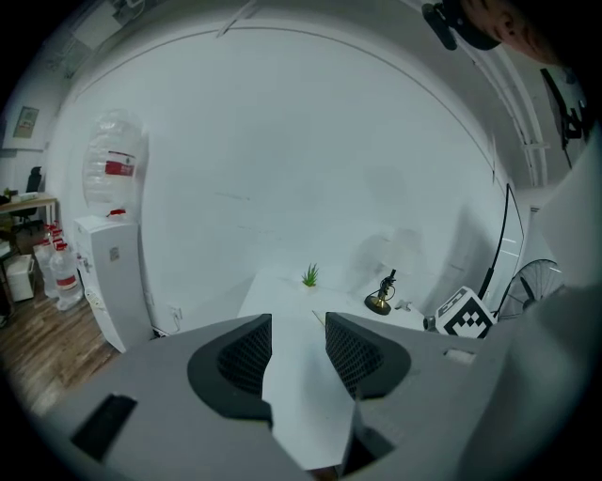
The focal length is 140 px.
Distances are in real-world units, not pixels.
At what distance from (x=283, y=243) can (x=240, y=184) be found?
0.310m

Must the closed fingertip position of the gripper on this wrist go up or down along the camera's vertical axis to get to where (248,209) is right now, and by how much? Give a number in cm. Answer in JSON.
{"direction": "up", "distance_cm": 18.1}

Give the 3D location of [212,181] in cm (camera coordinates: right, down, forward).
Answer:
(-38.2, -25.1, 52.1)

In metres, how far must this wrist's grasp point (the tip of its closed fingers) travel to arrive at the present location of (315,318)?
0.393

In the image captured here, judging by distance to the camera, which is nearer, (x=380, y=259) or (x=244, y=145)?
(x=244, y=145)

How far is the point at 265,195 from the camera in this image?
557 mm

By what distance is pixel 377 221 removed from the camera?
2.047 ft

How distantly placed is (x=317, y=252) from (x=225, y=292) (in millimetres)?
492

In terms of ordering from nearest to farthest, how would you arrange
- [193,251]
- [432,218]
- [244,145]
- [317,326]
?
[317,326]
[244,145]
[193,251]
[432,218]

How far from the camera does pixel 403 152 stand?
56.4 centimetres

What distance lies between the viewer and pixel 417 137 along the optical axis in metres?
0.549

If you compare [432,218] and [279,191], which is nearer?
[279,191]

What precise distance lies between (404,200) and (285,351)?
2.647 feet

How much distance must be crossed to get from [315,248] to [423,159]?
788mm

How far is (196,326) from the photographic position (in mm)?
660

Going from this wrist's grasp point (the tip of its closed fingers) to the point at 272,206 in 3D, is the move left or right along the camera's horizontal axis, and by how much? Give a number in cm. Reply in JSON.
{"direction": "left", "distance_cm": 12.9}

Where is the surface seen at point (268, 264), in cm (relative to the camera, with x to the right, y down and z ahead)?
(-14.8, 10.7, 61.8)

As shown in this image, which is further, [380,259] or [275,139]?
[380,259]

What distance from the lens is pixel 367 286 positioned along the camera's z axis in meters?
0.693

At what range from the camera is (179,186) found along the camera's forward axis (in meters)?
0.506

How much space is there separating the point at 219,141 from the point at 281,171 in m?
0.313

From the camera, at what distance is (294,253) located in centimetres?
61.8

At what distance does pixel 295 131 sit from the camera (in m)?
0.511

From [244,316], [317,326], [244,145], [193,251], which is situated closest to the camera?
[244,316]

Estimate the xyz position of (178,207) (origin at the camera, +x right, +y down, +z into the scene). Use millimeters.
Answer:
(-570, -154, 524)

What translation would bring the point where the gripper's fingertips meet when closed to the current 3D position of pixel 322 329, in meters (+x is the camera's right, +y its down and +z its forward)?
(0.056, 0.225, 0.288)

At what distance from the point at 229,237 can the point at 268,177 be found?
0.304 m
